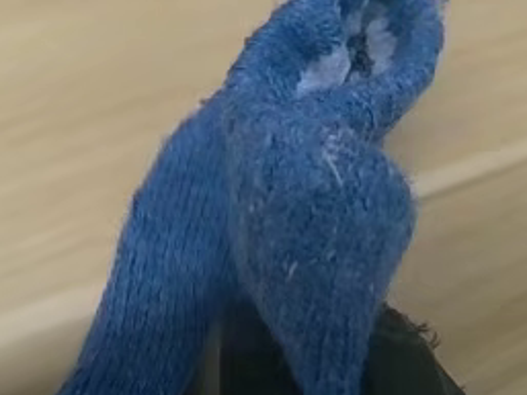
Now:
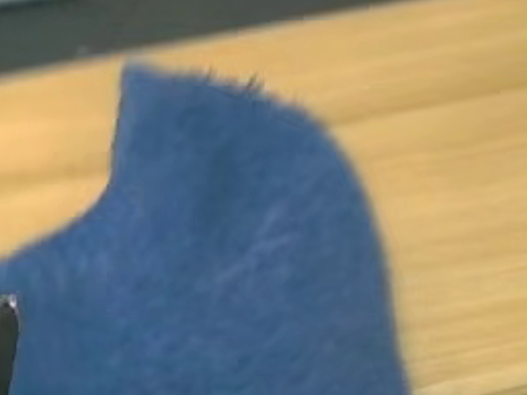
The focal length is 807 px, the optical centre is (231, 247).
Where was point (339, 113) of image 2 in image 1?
out of view
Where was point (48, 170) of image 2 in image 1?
out of view
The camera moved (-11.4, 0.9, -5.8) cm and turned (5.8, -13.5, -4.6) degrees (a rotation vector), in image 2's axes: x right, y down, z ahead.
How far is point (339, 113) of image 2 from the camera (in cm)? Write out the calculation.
In image 1: out of view, so can't triangulate
Depth by eye ≈ 19.0 cm
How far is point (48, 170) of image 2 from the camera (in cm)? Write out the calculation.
In image 1: out of view, so can't triangulate
Depth by eye ≈ 18.7 cm
